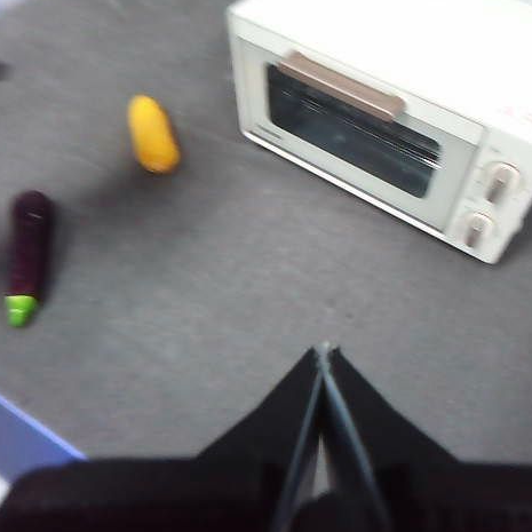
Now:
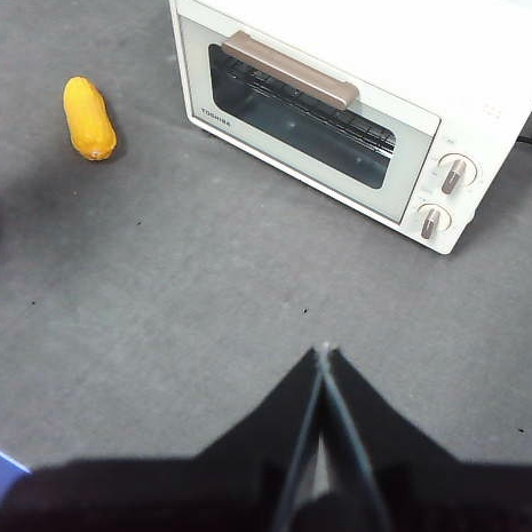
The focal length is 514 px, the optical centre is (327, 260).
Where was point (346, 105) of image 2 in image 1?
[392, 118]
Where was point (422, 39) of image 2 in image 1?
[466, 52]
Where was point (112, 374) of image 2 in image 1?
[166, 370]
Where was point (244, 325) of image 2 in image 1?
[289, 328]
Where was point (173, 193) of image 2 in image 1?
[226, 203]
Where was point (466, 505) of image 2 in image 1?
on the gripper
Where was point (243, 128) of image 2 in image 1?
[294, 142]
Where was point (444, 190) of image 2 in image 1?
[488, 199]
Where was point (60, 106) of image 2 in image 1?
[127, 124]
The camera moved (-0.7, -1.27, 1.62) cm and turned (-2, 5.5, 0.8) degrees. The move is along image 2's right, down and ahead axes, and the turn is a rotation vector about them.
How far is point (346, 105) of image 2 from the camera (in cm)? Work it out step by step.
In image 1: (392, 118)
Lens distortion: small
With the camera's turn undone = (392, 118) rotated by (2, -5.5, -0.8) degrees = (341, 99)
Disparity in y = 99 - 105 = -6 px, too small to triangulate
Depth by eye ≈ 46.6 cm
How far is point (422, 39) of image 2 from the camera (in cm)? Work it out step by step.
In image 1: (466, 52)
Lens distortion: small
With the camera's turn undone = (466, 52) rotated by (2, -5.5, -0.8) degrees = (413, 34)
Disparity in x = 413 - 422 = -9 px, too small to triangulate
Depth by eye ≈ 50.0 cm
